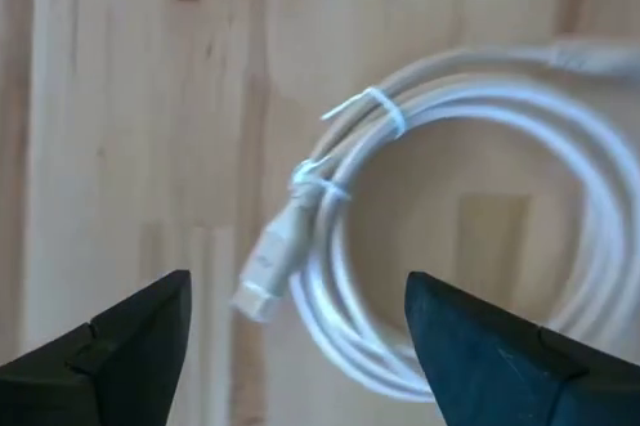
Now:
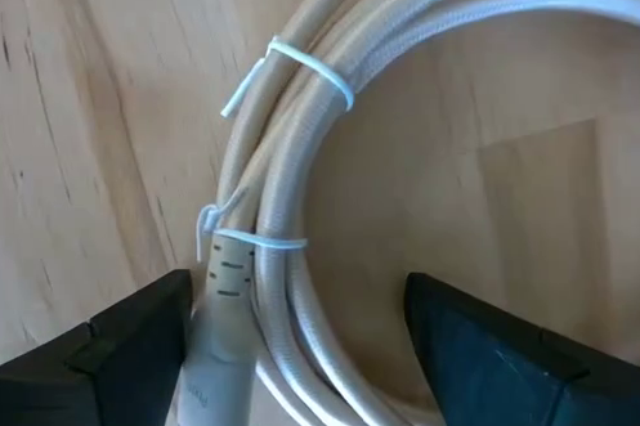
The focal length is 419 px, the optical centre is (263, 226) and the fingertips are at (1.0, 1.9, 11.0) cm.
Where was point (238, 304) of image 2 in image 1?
[306, 216]
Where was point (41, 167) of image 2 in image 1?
[211, 130]
